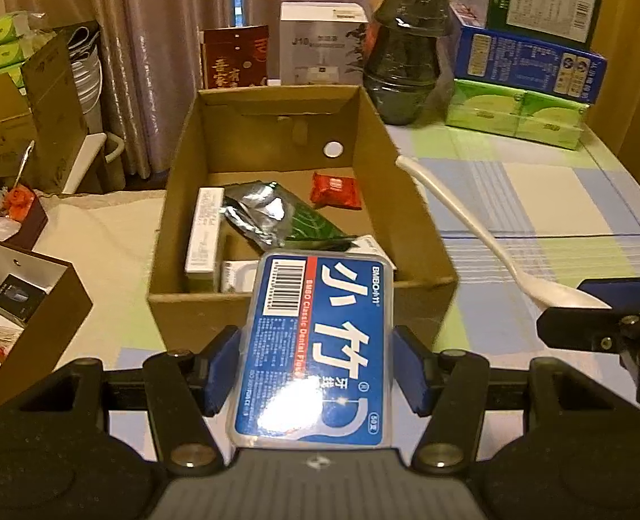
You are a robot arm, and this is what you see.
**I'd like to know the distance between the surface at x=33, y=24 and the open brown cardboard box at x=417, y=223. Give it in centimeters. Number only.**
138.6

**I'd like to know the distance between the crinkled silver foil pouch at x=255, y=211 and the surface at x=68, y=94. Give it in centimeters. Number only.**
108.5

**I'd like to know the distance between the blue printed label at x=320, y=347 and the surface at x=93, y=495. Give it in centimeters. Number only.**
9.8

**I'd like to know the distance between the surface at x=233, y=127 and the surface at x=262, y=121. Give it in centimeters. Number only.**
4.0

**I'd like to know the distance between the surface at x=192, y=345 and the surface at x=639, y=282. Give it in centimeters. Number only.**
28.2

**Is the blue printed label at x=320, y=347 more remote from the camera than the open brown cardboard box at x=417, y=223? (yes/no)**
no

